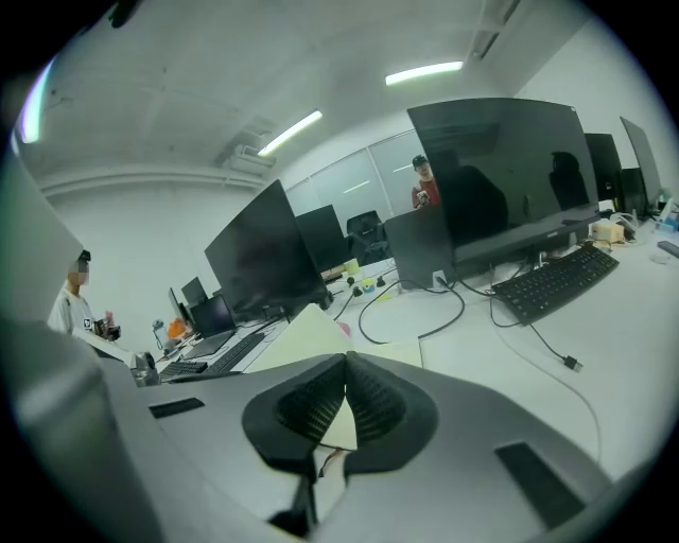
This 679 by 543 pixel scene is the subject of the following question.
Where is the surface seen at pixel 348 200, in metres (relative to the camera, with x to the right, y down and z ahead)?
(0.126, -1.363, 2.974)

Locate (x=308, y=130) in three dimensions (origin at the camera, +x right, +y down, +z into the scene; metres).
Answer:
(-0.716, -2.977, 2.743)

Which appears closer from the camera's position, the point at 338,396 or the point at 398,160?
the point at 338,396

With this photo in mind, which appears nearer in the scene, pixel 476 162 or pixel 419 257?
pixel 476 162

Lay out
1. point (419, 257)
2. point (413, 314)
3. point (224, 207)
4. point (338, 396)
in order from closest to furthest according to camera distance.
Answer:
point (338, 396), point (413, 314), point (419, 257), point (224, 207)

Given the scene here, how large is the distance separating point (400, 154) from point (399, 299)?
9.945ft

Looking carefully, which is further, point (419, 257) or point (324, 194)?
point (324, 194)

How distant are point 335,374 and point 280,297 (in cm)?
52.5

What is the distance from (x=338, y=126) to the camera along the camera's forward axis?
255.5cm

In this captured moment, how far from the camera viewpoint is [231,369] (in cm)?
43.3

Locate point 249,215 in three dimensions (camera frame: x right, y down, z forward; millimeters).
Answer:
(-310, -187, 485)

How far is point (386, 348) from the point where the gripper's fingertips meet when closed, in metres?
0.251

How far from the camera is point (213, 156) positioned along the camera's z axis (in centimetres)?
237.5

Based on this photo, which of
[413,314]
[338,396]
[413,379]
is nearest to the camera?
[413,379]

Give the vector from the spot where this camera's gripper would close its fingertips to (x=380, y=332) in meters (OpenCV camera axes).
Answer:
(0.105, 0.103, 0.284)

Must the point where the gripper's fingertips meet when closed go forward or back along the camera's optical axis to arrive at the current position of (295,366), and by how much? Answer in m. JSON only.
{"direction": "back", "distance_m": 0.027}

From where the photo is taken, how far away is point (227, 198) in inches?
112.33

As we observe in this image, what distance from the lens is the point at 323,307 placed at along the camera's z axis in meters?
0.671

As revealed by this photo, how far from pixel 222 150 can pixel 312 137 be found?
189.2 cm

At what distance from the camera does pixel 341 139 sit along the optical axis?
8.649 ft

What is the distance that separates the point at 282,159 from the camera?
3.105 metres

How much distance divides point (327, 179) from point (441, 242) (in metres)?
3.134

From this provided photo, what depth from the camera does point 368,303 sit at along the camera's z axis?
1.739ft

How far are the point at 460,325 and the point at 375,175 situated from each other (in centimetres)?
305.8

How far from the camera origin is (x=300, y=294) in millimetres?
520

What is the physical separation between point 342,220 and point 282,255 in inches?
110.83

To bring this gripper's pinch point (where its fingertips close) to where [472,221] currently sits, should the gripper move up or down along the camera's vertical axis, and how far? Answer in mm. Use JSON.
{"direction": "up", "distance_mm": 163}
